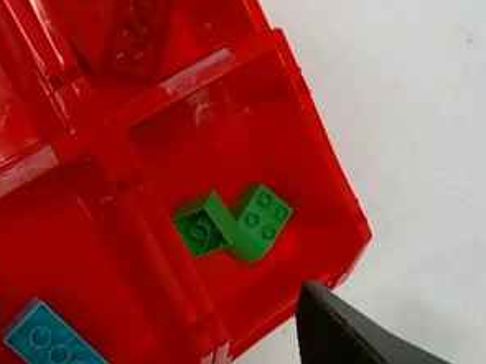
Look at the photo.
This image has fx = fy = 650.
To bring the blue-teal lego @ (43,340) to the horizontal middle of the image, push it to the right.
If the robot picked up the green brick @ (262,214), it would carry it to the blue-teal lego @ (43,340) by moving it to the left in the frame.
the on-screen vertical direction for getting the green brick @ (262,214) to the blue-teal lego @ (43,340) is down
